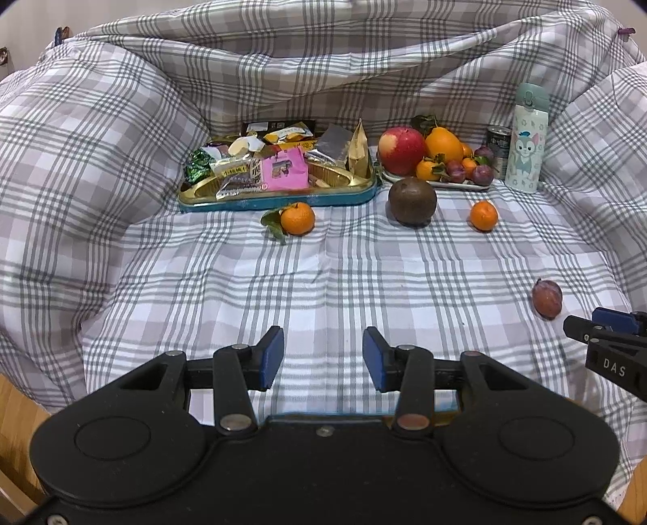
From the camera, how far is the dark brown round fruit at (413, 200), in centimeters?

35.4 centimeters

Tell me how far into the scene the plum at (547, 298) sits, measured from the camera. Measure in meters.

0.261 meters

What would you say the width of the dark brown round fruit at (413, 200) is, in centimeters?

6.3 centimeters

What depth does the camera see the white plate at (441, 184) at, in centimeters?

43.4 centimeters

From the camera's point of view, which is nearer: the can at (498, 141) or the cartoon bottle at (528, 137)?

The cartoon bottle

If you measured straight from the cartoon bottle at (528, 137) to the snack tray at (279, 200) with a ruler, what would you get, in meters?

0.417 meters

